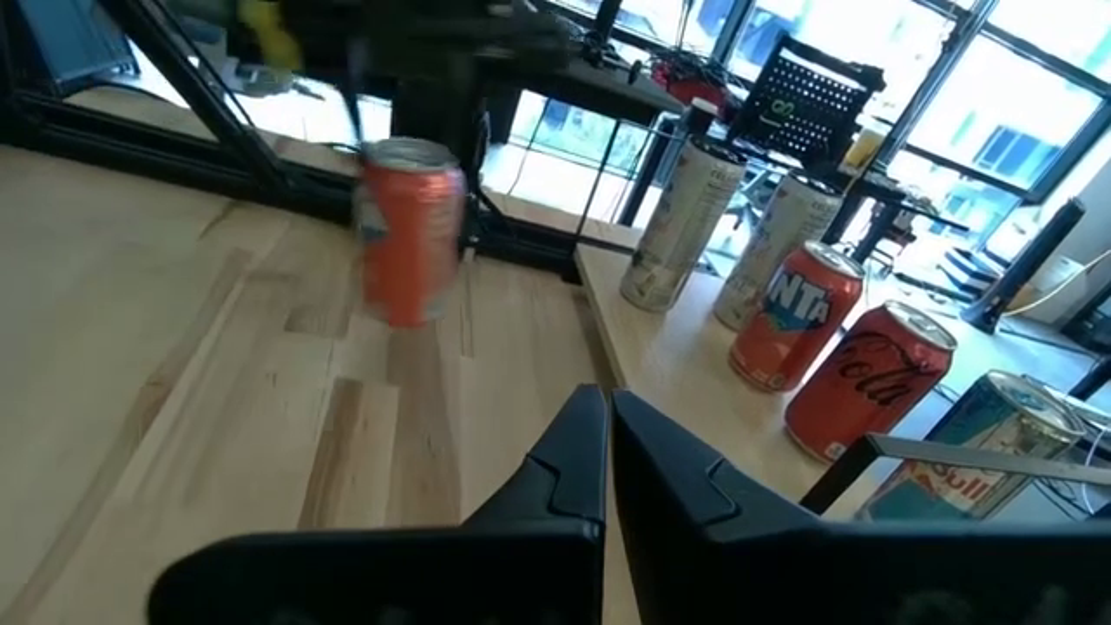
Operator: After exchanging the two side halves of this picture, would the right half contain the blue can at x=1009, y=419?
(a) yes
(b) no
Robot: (b)
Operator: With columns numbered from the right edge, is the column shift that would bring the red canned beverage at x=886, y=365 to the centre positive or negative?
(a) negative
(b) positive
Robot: (b)
